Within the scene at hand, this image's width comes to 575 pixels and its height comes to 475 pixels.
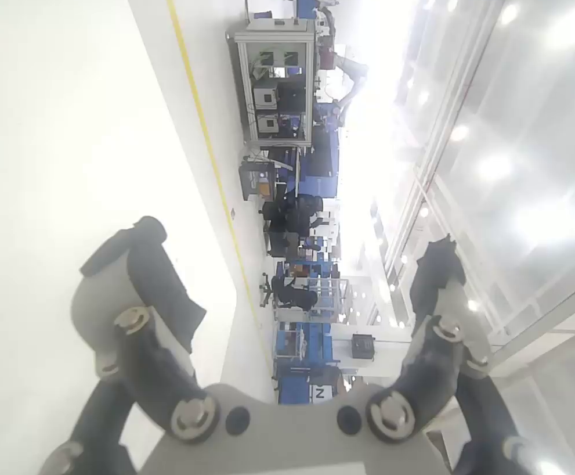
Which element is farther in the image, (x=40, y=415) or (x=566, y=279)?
(x=566, y=279)

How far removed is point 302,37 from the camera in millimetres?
2720

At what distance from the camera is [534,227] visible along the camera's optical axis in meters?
5.41

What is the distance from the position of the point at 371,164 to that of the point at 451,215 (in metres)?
2.81

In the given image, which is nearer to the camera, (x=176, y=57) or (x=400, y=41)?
(x=176, y=57)

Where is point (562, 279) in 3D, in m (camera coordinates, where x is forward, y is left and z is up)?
(4.931, -5.582, -0.849)

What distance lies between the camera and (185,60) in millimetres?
1989

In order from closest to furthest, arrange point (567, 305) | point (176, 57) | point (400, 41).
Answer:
point (176, 57) → point (567, 305) → point (400, 41)

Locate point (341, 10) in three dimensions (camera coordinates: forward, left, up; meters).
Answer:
(6.794, -1.470, 6.060)

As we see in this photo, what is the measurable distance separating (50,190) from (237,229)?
3051 millimetres

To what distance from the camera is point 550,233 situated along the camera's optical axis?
511.8 cm

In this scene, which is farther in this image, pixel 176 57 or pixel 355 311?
pixel 355 311

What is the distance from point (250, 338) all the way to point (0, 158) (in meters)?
4.26

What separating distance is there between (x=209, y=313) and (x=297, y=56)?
3.15 meters

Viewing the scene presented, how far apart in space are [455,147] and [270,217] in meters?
6.37

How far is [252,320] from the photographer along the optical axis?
4.27 metres

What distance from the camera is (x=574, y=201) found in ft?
15.44

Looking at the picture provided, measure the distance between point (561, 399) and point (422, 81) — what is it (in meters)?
8.48

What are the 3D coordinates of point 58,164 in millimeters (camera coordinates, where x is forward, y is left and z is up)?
(288, 241, 78)

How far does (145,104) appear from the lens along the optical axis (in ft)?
1.41

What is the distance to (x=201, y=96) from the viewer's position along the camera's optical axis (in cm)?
223.2

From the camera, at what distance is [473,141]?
6.79m

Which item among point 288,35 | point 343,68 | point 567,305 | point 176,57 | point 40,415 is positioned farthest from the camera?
point 567,305
